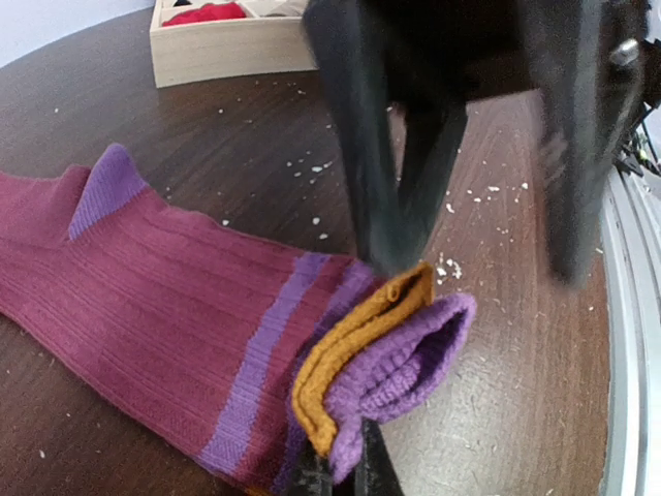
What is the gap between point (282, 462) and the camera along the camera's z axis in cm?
9.0

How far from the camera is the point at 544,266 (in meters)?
0.17

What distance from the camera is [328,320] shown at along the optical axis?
0.12m

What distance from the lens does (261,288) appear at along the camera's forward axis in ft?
0.42

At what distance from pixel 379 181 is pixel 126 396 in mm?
103

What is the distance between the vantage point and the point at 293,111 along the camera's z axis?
0.23 metres

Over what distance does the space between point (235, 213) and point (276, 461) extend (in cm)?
10.8

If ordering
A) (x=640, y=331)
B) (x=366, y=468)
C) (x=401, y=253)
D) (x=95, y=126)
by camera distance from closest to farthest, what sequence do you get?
(x=366, y=468)
(x=401, y=253)
(x=640, y=331)
(x=95, y=126)

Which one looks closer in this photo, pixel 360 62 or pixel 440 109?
pixel 360 62

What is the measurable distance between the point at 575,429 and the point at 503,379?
42mm

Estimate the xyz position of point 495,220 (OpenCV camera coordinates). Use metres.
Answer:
(0.088, -0.021, 0.184)

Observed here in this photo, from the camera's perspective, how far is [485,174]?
0.701 feet

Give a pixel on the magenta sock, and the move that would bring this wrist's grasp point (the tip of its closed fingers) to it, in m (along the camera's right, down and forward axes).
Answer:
(155, 289), offset (-0.071, -0.040, 0.026)

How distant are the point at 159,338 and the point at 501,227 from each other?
17.6 centimetres

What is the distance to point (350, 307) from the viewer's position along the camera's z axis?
123 mm

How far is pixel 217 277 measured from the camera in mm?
128

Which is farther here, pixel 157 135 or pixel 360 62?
pixel 157 135

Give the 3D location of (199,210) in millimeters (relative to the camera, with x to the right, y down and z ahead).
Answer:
(-66, -22, 153)
